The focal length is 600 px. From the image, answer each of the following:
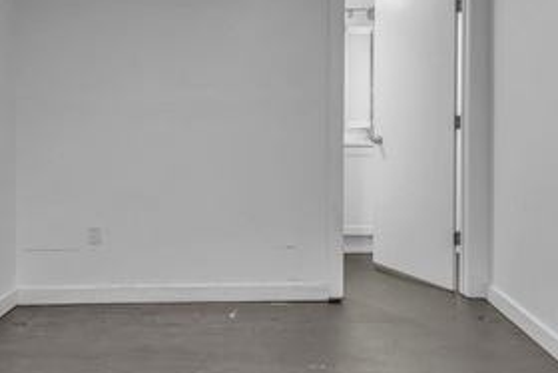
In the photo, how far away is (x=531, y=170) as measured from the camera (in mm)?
3185

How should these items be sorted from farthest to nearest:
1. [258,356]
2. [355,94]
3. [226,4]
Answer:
[355,94] > [226,4] > [258,356]

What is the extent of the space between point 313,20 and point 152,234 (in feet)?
5.50

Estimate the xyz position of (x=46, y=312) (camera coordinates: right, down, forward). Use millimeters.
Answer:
(-1388, 730, 3677)

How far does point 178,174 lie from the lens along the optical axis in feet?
12.4

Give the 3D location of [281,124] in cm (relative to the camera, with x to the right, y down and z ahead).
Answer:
(2, -40, 375)

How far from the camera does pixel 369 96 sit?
17.5 feet

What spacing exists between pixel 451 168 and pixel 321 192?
87cm

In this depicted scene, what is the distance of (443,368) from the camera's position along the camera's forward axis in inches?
116

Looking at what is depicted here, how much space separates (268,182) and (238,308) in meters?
0.78

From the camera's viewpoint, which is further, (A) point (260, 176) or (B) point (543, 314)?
(A) point (260, 176)

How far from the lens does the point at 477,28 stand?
12.1ft

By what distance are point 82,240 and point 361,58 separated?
113 inches

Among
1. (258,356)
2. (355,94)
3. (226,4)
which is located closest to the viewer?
(258,356)

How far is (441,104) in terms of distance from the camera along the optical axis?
12.9 feet

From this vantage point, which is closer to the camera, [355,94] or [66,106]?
[66,106]

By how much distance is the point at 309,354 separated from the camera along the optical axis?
3096mm

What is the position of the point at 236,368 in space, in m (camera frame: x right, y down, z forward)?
(-0.20, 0.83, 2.94)

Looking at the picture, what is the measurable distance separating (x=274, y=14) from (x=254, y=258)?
5.03ft

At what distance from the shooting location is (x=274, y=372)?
114 inches

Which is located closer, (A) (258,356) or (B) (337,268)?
(A) (258,356)

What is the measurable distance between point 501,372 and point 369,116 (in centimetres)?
289

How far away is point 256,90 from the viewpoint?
3714mm
